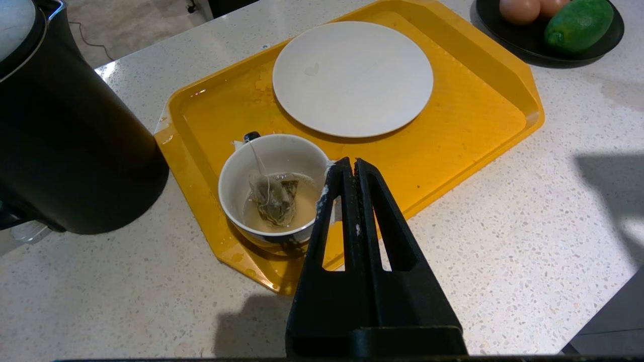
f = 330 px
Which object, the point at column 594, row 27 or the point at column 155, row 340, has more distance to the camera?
point at column 594, row 27
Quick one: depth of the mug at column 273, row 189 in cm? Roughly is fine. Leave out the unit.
31
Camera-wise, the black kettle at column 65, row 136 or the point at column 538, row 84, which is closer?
black kettle at column 65, row 136
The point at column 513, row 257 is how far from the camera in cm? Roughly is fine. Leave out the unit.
33
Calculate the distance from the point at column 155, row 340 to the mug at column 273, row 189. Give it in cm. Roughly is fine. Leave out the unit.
17
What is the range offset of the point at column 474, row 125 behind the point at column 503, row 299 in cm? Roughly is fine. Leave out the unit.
10
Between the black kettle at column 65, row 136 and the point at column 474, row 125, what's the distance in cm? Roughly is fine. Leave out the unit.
41
